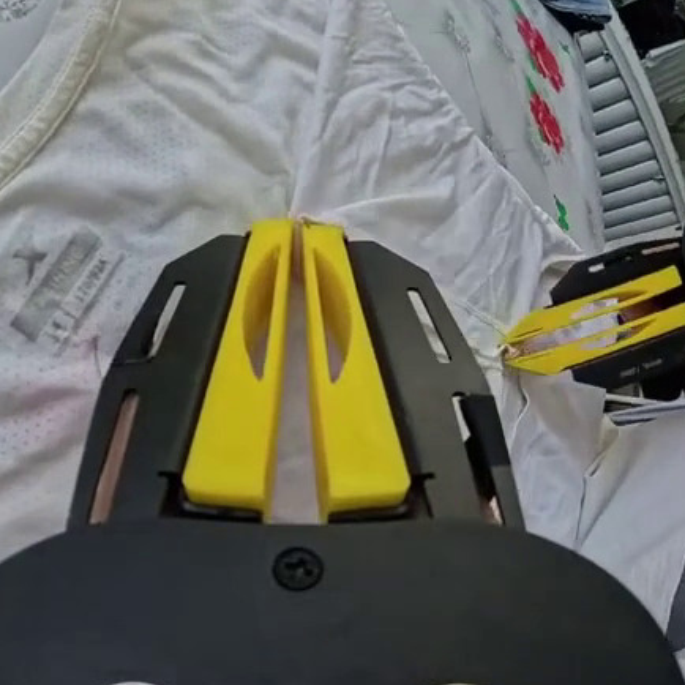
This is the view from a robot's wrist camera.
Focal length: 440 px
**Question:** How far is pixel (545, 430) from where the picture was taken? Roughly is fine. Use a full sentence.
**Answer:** Pixel (545, 430) has a depth from the camera of 31 centimeters.

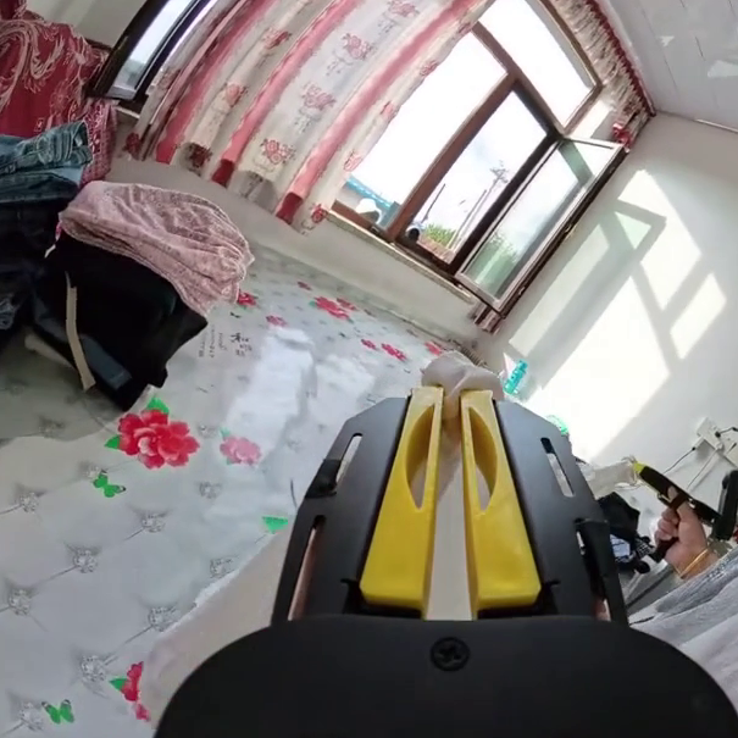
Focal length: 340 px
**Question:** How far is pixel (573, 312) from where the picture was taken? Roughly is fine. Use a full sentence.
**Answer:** Pixel (573, 312) has a depth from the camera of 201 centimeters.

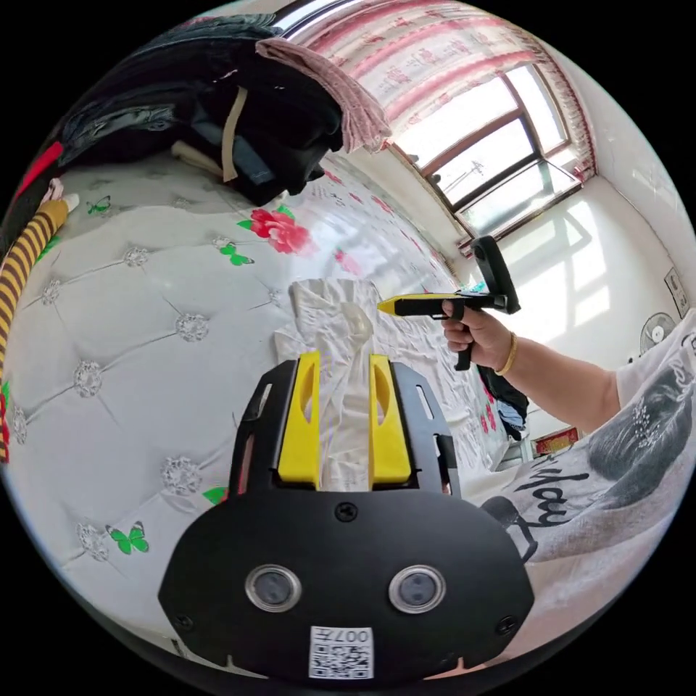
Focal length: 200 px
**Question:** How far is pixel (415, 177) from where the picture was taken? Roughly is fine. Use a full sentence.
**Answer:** Pixel (415, 177) has a depth from the camera of 129 centimeters.

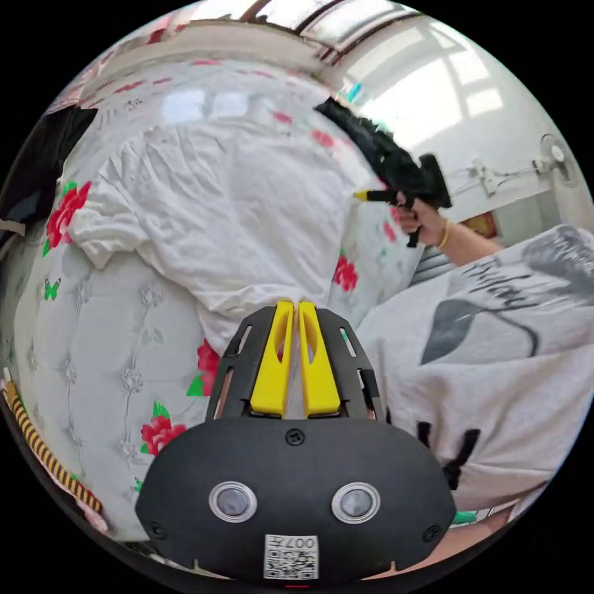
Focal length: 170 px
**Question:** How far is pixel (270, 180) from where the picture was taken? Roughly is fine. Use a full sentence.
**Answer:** Pixel (270, 180) has a depth from the camera of 28 centimeters.

